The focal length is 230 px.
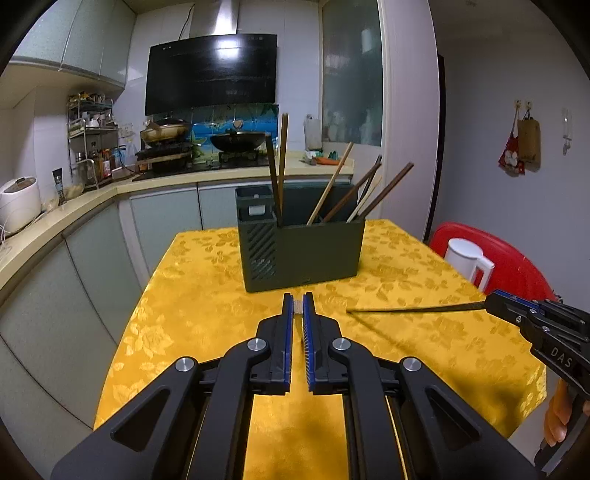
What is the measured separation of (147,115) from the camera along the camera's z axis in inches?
40.47

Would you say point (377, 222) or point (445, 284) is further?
point (377, 222)

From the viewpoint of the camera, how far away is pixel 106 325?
0.66 m

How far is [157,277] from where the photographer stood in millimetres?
398

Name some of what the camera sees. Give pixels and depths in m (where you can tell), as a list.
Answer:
- yellow-clothed table [207,295]: 0.360 m
- white jug [467,262]: 0.544 m
- dark chopstick [413,309]: 0.322 m
- kitchen counter [55,222]
- dark green utensil holder [313,255]: 0.370 m

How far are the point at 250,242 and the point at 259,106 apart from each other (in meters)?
1.35

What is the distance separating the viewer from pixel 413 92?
0.69 m

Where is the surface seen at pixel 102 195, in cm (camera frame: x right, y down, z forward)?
(-81.9, -21.3, 69.7)

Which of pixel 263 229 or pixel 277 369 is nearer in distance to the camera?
pixel 277 369

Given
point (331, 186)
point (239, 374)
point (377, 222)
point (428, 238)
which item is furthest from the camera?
point (428, 238)

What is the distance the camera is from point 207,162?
1193 millimetres

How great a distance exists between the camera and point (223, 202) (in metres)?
1.00

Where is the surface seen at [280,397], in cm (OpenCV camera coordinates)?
(-1.5, 16.5, 20.6)

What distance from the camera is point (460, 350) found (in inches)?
9.29

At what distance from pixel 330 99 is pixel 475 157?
1398 millimetres

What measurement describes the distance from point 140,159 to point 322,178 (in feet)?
3.12

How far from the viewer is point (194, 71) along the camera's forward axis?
984 millimetres

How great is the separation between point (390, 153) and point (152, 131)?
113.6 cm
